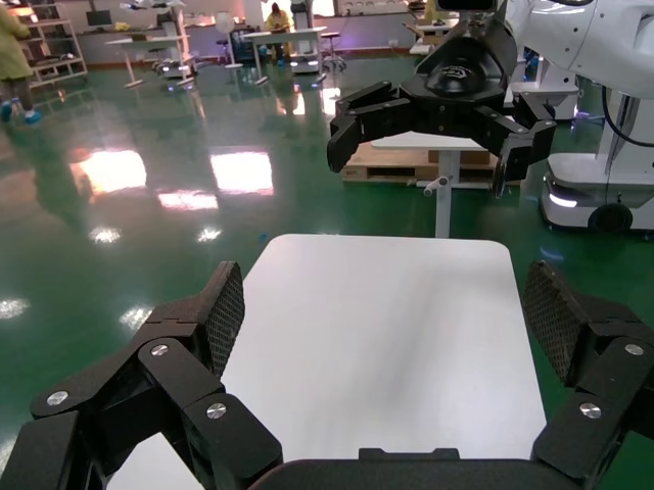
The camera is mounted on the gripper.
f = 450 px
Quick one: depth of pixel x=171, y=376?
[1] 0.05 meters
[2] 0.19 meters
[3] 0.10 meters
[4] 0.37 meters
[3]
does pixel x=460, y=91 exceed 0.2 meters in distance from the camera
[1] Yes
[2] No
[1]
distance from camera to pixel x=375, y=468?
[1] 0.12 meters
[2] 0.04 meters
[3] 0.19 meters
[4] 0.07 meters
[4]
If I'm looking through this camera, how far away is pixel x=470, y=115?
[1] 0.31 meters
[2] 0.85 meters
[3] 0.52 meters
[1]
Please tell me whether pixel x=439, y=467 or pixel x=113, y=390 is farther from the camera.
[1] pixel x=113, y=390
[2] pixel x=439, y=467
[1]
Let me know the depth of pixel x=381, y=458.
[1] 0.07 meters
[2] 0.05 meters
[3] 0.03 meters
[1]
